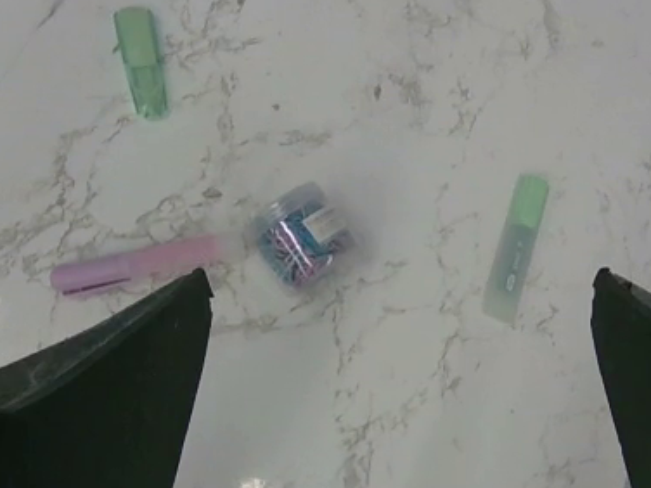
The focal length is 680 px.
A string stretched from pixel (563, 276) to pixel (409, 0) would measure 10.2 in.
Measured from the camera, pixel (409, 0) is 21.7 in away.
The camera sees pixel (494, 436) at a depth of 18.6 in.
Pixel (362, 179) lies at a distance from pixel (494, 436) of about 8.1 in.
The estimated depth of pixel (156, 101) from the camera is 19.2 in.
The distance from the camera to pixel (563, 276) is 20.1 in.
